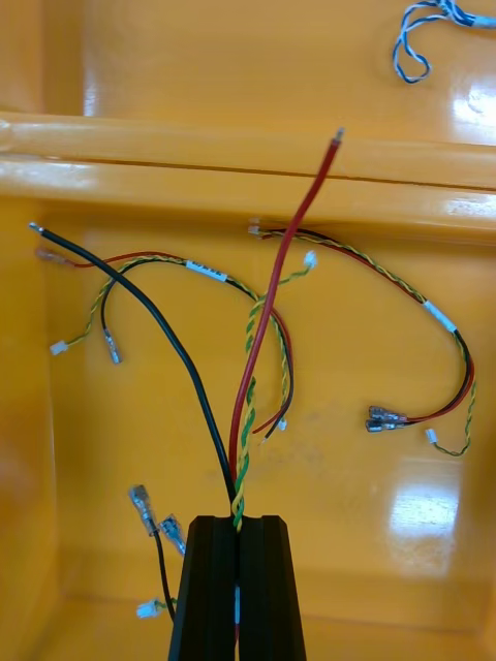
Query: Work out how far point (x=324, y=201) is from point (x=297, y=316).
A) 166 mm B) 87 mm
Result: B
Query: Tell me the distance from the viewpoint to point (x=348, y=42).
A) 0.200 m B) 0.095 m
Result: A
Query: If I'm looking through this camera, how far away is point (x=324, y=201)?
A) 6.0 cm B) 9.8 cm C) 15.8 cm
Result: C
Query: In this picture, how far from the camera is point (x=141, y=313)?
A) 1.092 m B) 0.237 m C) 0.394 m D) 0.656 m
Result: B
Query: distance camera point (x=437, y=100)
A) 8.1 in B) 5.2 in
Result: A
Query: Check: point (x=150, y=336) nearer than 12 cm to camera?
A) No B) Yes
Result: A
